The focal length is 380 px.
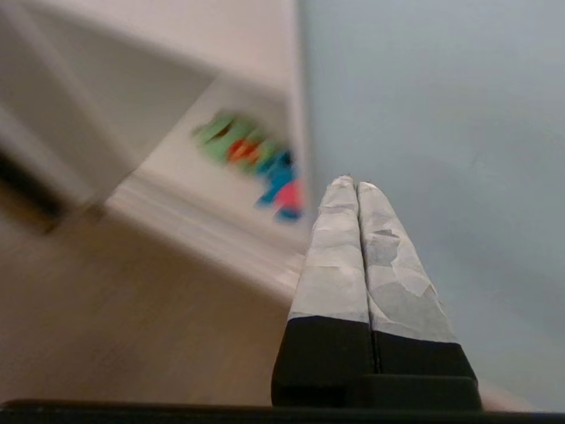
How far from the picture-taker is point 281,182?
0.826 m

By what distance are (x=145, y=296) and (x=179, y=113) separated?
0.466 m

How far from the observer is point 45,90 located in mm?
722

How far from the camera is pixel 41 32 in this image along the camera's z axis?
2.141 feet

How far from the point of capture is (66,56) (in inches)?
27.69

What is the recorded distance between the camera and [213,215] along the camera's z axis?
89.6 centimetres

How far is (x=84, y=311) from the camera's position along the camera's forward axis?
2.947 feet

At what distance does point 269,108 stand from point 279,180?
273 millimetres

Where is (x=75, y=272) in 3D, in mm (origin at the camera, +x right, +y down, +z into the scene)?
(-494, 145, 944)

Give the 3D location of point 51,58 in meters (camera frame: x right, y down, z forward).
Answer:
(-0.398, -0.266, 0.686)

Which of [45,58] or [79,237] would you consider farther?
[79,237]

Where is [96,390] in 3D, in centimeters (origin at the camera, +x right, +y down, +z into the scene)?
(-38.8, 37.3, 81.7)

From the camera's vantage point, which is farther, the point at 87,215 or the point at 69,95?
the point at 87,215

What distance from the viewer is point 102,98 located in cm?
80.0

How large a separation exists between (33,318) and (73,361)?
14.9cm

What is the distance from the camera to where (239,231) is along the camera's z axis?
0.872m

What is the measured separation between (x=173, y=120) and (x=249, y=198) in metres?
0.310

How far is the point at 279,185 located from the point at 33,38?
1.621ft

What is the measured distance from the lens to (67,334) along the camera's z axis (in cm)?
87.7

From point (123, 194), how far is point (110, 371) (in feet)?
1.321
